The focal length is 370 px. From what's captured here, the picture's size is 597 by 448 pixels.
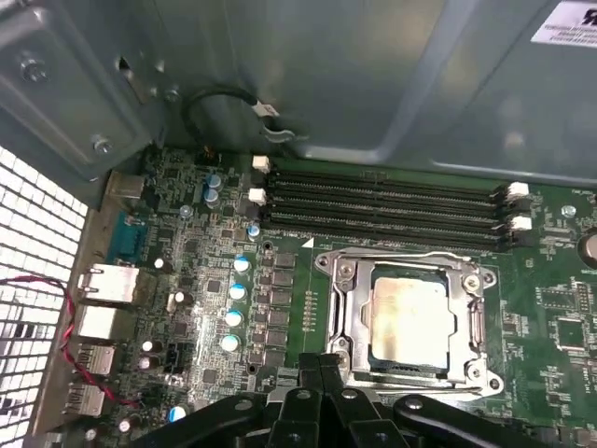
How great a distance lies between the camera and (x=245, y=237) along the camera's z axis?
21.1 centimetres

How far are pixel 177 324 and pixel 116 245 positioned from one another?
0.053 meters

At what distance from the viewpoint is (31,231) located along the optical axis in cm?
14.0

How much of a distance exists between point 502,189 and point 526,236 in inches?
1.21

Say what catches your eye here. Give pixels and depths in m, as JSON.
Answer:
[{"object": "green motherboard", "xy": [201, 309], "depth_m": 0.199}, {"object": "cpu cover", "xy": [347, 313], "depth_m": 0.195}]

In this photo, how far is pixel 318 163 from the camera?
22.6 cm

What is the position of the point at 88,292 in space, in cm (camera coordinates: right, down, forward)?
(-9.7, 3.0, 17.2)

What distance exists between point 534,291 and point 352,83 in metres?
0.154

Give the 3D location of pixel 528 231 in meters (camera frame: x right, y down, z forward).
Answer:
(0.127, 0.002, 0.201)

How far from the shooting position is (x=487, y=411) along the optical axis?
18.8 centimetres

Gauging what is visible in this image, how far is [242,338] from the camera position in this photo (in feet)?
0.641

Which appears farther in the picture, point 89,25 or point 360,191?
point 360,191

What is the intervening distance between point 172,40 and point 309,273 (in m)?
0.129

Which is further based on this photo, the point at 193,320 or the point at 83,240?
the point at 193,320

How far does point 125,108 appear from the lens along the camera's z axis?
15.0 centimetres

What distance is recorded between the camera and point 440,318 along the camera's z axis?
194 millimetres

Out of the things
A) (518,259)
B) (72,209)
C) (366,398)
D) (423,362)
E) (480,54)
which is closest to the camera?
(366,398)

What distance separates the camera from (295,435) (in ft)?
0.287
